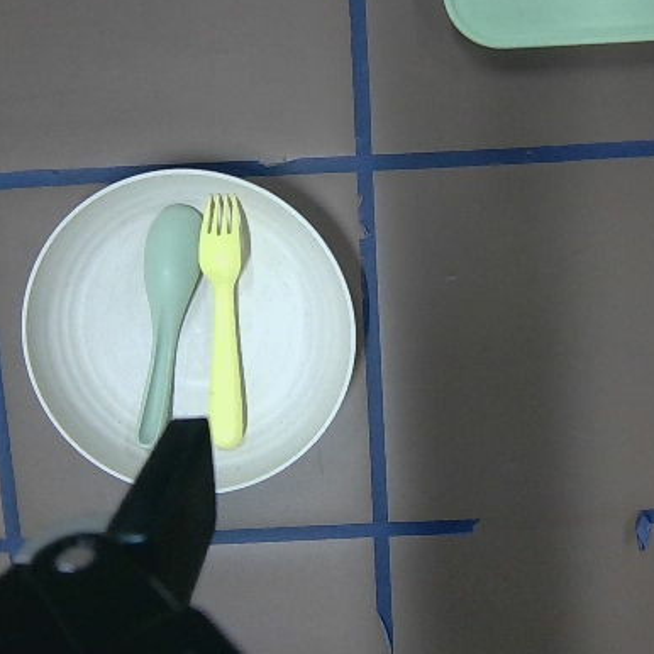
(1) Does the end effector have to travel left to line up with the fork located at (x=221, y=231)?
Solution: yes
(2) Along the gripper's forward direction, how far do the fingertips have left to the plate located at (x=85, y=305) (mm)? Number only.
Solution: 317
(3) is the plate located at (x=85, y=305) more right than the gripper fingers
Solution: no
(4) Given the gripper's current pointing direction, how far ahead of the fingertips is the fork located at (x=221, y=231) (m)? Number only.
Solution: 0.311
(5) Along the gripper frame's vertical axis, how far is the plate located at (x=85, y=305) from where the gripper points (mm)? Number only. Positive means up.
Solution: -66
